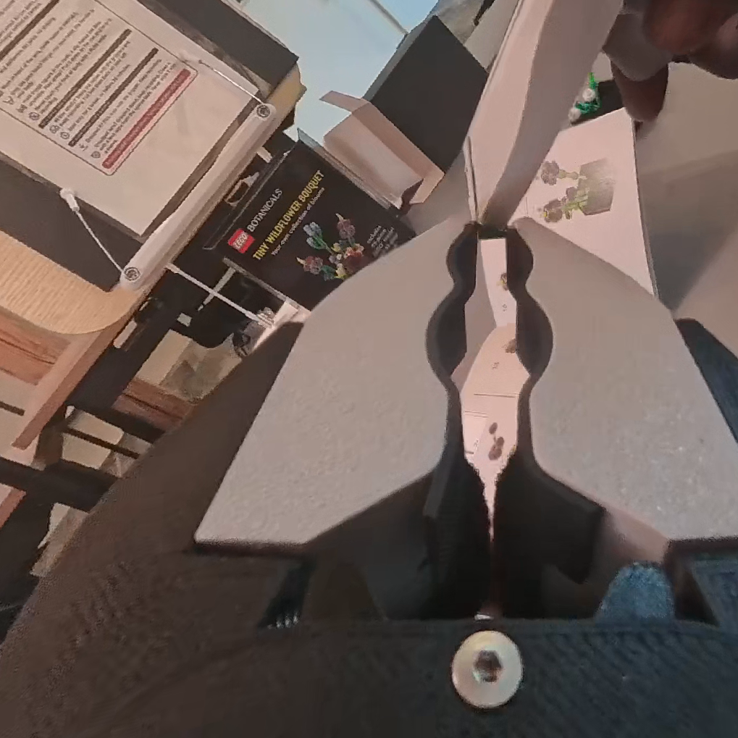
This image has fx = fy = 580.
Say the depth of the booklet @ (581, 183). Use a full sentence. Seen from the camera, the booklet @ (581, 183) lies at a depth of 26.2 cm.
At what distance from the camera does the black lego box @ (318, 228) appear? Use a full sentence. The black lego box @ (318, 228) has a depth from the camera of 50.3 cm.
Work out how far the point at (385, 325) is from the camera's viewpoint. Use a full sentence. The z-distance from the camera to the point at (385, 325) is 9.6 cm.
Please compute the straight-line distance between the booklet @ (581, 183) and the black lego box @ (318, 228). Use a full sentence. distance from the booklet @ (581, 183) to the black lego box @ (318, 228) is roughly 28.2 cm
What's the range from the camera to the point at (95, 426)? Use a full sentence. The depth at the point at (95, 426) is 330.7 cm.
From where this photo was taken, how far away is the point at (609, 229)? Use a full sentence. The point at (609, 229) lies at roughly 25.2 cm from the camera.
Order the point at (224, 233) and the point at (132, 122) by distance to the camera: which is closest? Use a full sentence. Measured from the camera, the closer of the point at (224, 233) and the point at (132, 122) is the point at (224, 233).
Does the camera see the point at (242, 321) at a greater distance than the point at (560, 584)? True or false? true
